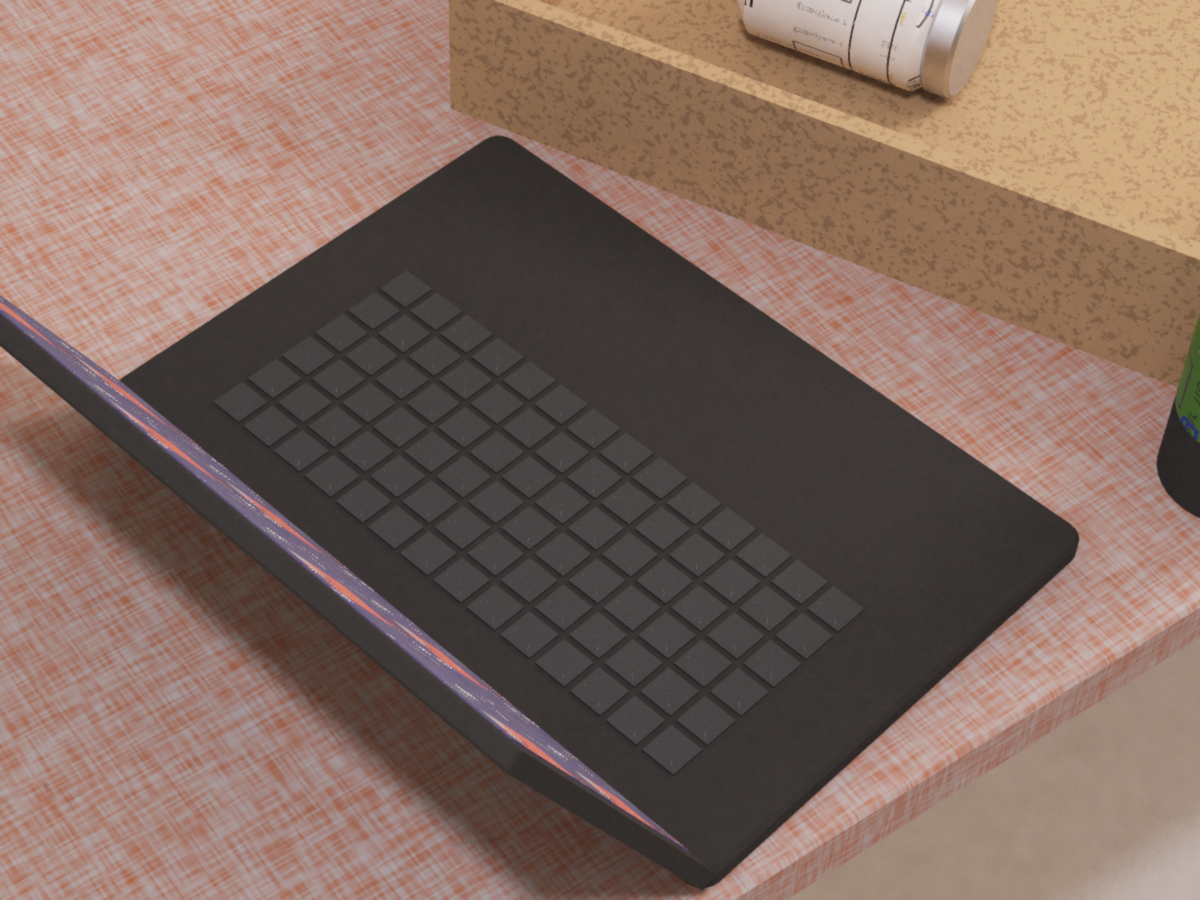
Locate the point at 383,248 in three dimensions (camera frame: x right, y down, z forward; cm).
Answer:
(-9.6, -8.9, 113.7)

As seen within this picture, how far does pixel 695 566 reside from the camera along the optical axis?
1024mm

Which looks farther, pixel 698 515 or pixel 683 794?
pixel 698 515

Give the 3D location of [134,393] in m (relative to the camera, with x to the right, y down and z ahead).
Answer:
(-0.192, -0.023, 1.058)

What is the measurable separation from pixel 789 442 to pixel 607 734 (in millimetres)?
167

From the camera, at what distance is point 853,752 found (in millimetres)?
973

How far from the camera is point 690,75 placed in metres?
1.127

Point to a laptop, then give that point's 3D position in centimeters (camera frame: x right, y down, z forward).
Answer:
[581,502], at (-0.8, 2.1, 104.4)

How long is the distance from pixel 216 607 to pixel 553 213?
25.4 centimetres

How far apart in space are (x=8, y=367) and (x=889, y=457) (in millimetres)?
378

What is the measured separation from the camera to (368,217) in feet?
3.773

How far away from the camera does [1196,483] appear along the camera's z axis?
3.458 ft

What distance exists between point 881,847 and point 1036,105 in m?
0.643

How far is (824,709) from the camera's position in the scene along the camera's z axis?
0.981 m

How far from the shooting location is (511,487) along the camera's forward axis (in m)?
1.049

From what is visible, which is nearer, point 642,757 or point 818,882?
point 642,757

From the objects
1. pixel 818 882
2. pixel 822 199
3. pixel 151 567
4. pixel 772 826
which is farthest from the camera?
pixel 818 882

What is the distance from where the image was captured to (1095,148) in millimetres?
1209
